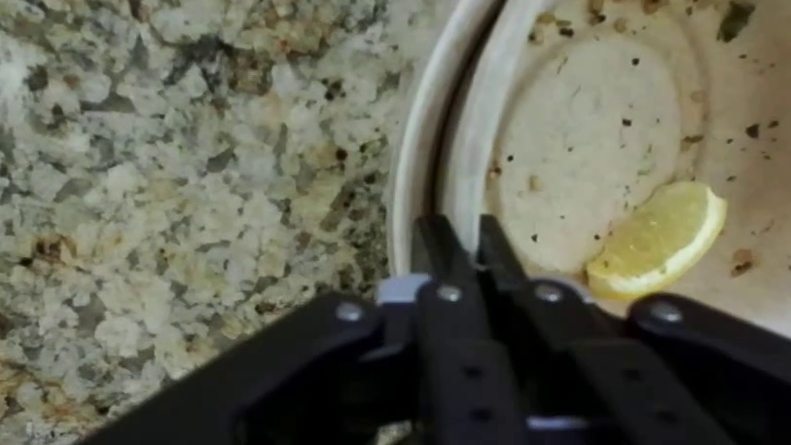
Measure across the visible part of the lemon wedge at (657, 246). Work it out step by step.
Physical size ≈ 2.9 cm
Opposite edges: (629, 213), (682, 274)
Size in the image = √((682 - 629)² + (274 - 213)²) = 81 px
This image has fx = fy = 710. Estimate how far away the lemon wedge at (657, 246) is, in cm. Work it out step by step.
Distance from the camera = focal length · physical size / size in the image = 710 · 2.9 / 81 = 25.4 cm
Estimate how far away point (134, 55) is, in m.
0.240
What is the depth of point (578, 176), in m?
0.258
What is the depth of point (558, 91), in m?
0.247
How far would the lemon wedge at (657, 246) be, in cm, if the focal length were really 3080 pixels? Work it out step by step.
Distance from the camera = focal length · physical size / size in the image = 3080 · 2.9 / 81 = 110.3 cm
